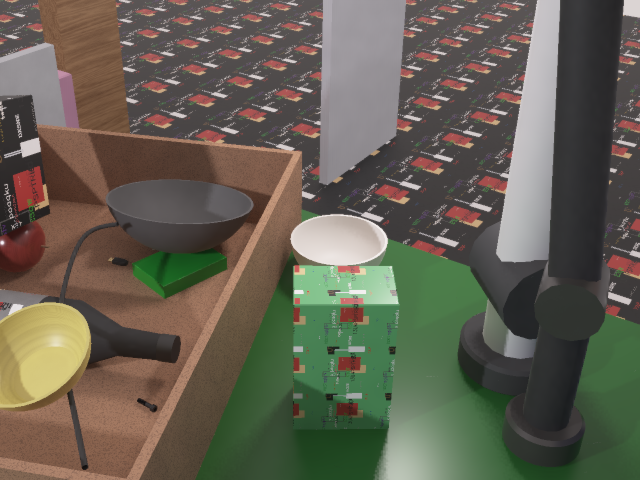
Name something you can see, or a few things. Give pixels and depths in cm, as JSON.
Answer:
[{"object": "box", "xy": [178, 270], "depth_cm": 104.2}]

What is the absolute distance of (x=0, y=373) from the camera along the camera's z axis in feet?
2.529

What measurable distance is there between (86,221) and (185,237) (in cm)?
25.1

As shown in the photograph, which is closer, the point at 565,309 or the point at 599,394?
the point at 565,309

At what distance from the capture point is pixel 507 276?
83.1 cm

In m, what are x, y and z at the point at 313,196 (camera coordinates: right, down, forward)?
(-0.023, -0.153, 2.901)

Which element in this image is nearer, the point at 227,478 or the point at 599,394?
the point at 227,478

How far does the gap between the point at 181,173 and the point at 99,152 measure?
0.122 metres

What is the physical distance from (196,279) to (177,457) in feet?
1.179

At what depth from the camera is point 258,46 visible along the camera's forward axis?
4.255m

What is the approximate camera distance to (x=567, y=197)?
0.673 m

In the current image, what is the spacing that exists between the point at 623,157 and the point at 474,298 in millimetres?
2424

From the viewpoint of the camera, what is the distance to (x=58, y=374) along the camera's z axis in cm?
76.9

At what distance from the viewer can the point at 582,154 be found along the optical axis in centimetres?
64.9

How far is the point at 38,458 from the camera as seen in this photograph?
797 mm

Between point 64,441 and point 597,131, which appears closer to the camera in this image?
point 597,131

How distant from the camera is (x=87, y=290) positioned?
1036 mm

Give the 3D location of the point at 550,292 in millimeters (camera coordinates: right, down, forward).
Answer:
(198, 45, 710)
